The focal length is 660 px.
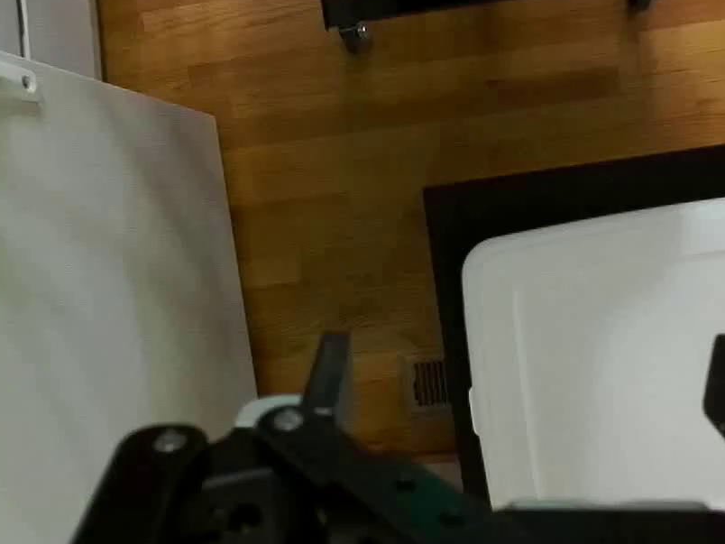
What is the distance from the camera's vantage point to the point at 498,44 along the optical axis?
1.410 m

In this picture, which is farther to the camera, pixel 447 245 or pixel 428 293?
pixel 428 293

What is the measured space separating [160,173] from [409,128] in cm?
56.5

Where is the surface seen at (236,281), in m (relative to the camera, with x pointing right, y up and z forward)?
(-0.283, -0.021, 1.518)

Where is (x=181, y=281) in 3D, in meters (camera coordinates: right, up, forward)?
(-0.310, -0.016, 1.162)

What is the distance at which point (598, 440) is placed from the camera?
2.462 feet

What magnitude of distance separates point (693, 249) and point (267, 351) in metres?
1.040

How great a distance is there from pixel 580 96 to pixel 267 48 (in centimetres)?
68.7

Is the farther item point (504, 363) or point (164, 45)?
point (164, 45)

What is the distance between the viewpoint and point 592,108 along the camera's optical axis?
54.95 inches

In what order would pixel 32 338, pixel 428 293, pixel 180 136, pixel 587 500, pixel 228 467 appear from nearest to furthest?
pixel 228 467
pixel 32 338
pixel 587 500
pixel 180 136
pixel 428 293

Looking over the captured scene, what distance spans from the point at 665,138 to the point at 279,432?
4.806 ft

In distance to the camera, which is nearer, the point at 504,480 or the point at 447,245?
the point at 504,480

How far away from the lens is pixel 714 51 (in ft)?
4.439

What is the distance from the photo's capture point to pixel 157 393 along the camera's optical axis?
983mm

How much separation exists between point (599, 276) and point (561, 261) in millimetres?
45

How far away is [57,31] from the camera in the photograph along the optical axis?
1330 mm

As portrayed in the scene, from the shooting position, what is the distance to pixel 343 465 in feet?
0.321

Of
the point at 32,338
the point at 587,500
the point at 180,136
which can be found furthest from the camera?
the point at 180,136

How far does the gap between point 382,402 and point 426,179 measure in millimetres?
519

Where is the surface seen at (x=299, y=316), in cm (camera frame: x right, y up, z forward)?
(-14.2, -10.1, 152.1)

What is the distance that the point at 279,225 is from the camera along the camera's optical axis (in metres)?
1.506

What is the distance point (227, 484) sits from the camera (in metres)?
0.111
